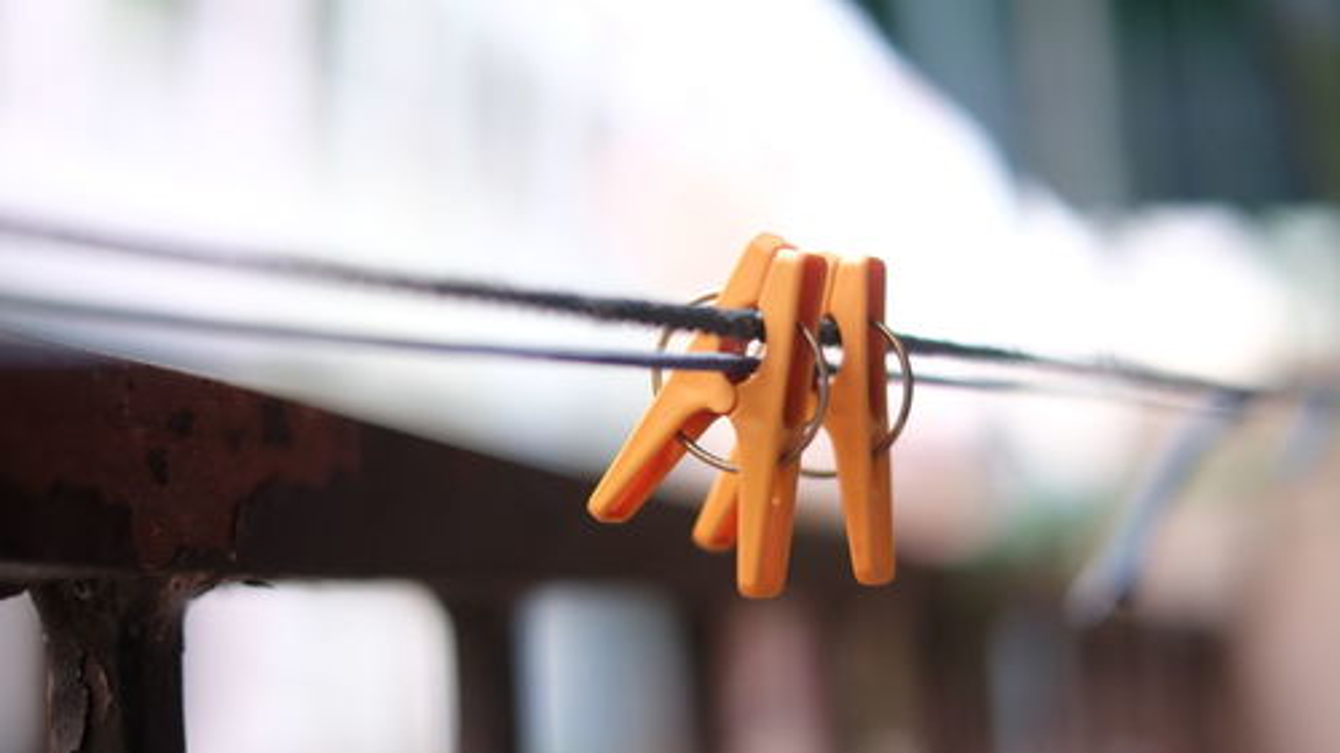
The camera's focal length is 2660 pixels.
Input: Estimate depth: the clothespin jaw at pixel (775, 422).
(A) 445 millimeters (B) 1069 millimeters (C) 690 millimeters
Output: A
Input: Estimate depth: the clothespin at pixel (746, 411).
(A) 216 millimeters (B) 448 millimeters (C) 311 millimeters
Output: B
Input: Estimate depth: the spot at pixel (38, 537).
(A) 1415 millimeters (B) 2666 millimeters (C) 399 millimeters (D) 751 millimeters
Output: C
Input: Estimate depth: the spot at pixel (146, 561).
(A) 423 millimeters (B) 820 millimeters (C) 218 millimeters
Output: A
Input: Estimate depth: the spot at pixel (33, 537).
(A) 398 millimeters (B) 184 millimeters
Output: A
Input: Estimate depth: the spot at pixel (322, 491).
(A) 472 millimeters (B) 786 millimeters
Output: A
